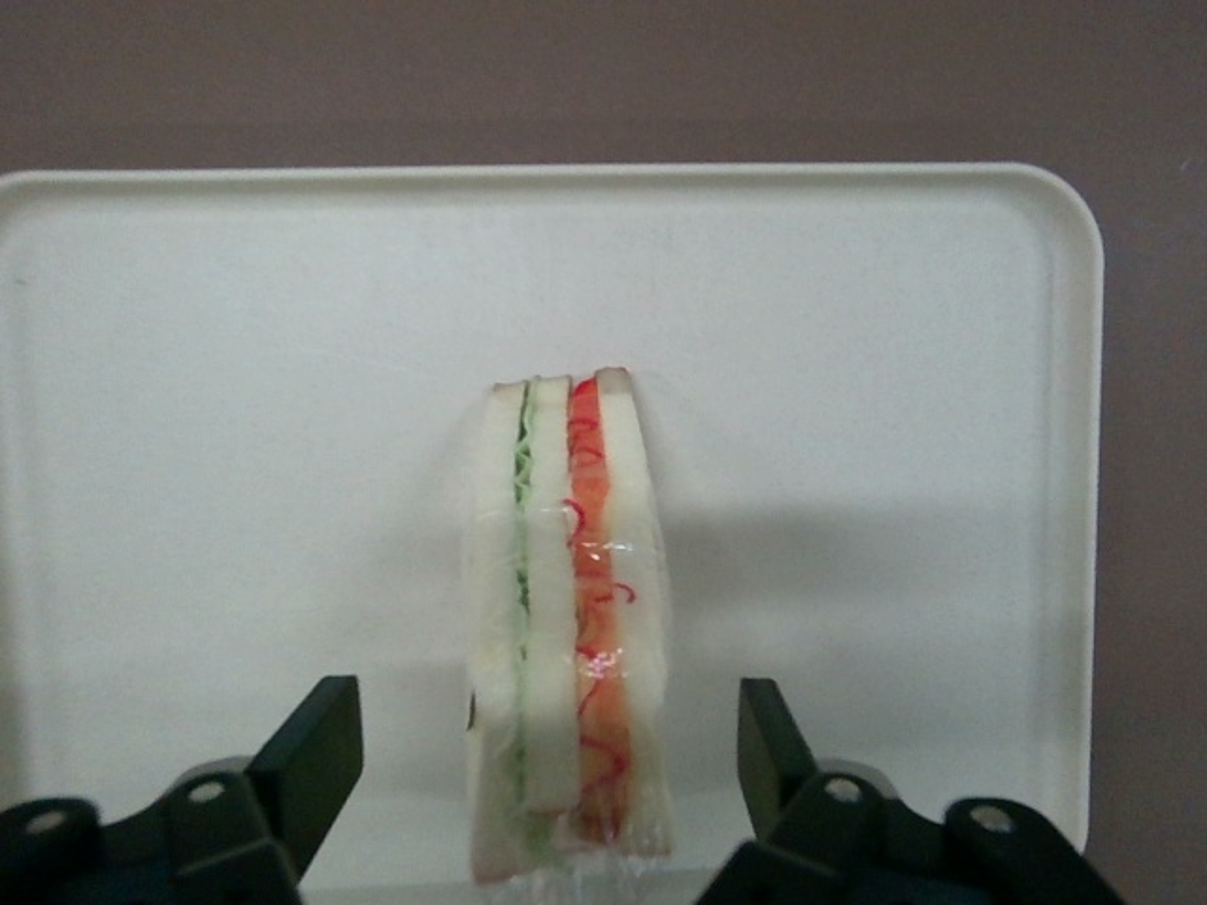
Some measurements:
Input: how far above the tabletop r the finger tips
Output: 9.2 centimetres.
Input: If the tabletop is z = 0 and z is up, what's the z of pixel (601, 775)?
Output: 7.3 centimetres.
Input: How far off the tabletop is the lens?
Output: 25.2 centimetres.
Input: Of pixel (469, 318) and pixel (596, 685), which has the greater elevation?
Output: Pixel (596, 685).
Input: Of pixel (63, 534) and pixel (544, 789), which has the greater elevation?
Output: Pixel (544, 789).
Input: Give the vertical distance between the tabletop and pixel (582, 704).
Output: 7.1 centimetres.
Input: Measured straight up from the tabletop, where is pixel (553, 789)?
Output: 7.5 centimetres.
